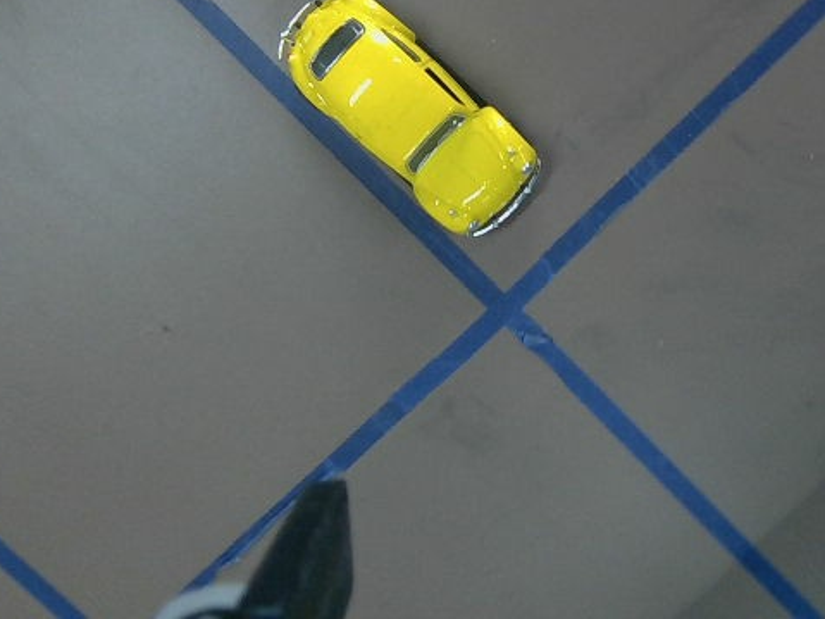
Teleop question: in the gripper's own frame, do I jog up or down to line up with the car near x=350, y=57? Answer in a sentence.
Go up.

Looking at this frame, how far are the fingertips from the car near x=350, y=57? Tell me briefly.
Close to 19.3 cm.

